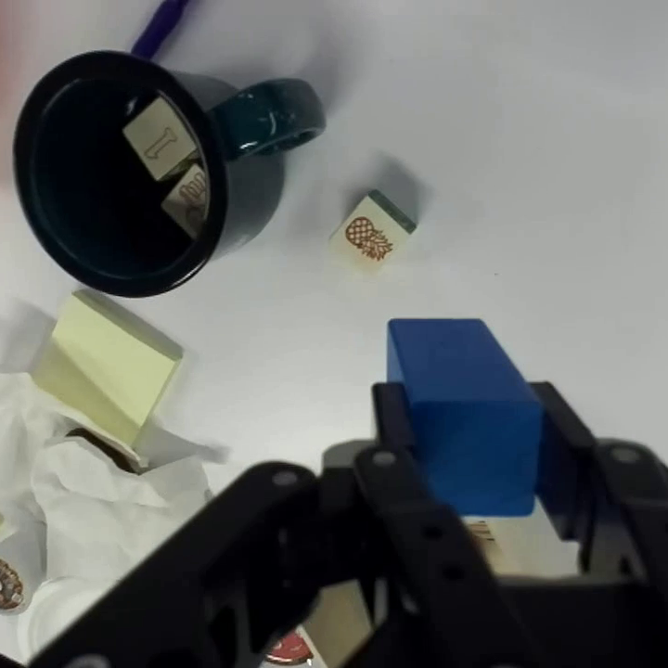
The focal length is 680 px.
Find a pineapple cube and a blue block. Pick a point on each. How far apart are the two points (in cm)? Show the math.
Pineapple cube: at (371, 235), depth ≈ 34.8 cm
Blue block: at (468, 413), depth ≈ 14.8 cm
Difference across the image ≈ 7.1 cm
Depth difference = 34.8 − 14.8 = 20.0 cm
Straight-line distance = √(difference across the image² + depth difference²) = √(7.1² + 20.0²) = 21.2 cm
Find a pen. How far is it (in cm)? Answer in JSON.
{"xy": [160, 29], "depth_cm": 36.3}
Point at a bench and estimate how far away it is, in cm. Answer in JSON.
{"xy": [274, 371], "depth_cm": 41.7}
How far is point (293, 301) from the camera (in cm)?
40.0
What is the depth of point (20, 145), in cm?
31.4
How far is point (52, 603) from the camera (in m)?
0.504
